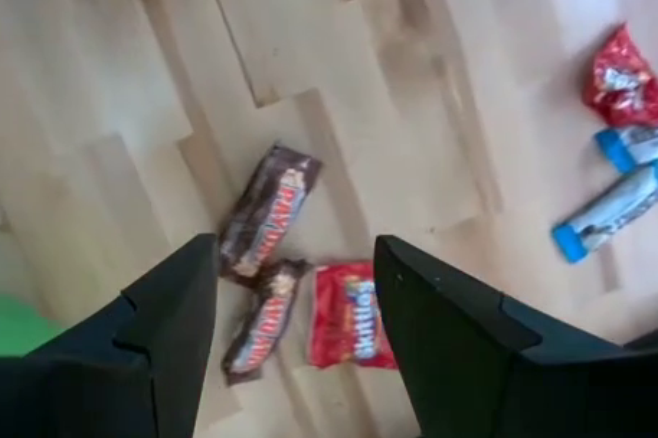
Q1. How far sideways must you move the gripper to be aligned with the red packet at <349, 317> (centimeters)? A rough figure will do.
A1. 5 cm right

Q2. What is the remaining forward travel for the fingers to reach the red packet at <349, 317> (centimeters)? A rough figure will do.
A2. ~18 cm

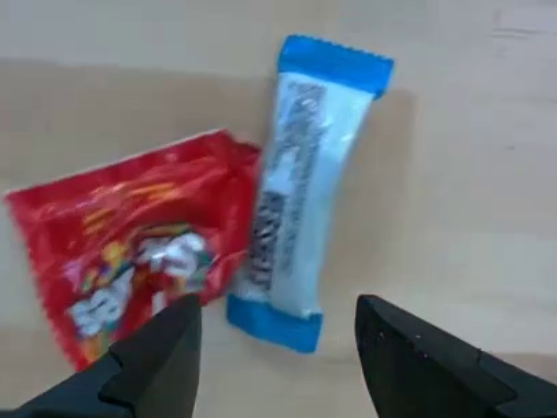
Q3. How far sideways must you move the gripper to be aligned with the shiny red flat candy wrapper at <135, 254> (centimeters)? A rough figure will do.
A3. 5 cm left

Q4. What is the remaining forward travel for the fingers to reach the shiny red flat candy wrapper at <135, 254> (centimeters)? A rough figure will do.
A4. ~3 cm

